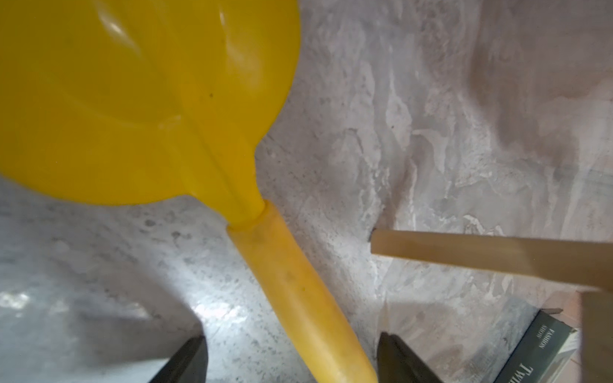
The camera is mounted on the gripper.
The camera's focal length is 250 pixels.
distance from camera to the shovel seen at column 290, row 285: 3.2 in
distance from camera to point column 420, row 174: 5.0 in
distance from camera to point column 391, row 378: 3.2 in
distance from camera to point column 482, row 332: 11.0 in
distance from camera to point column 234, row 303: 3.7 in
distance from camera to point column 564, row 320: 15.4 in
